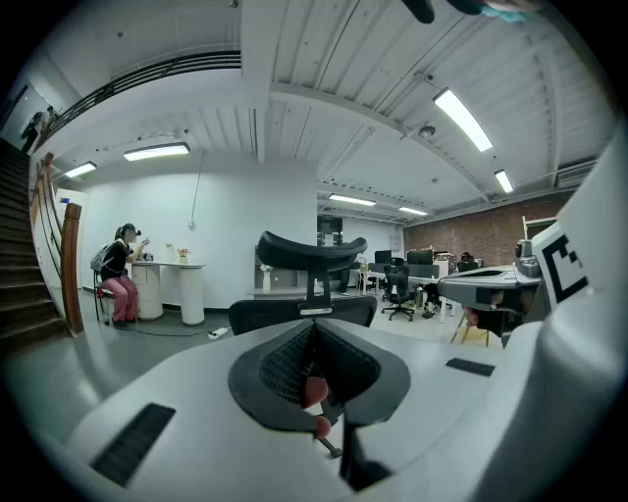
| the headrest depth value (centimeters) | 36 |
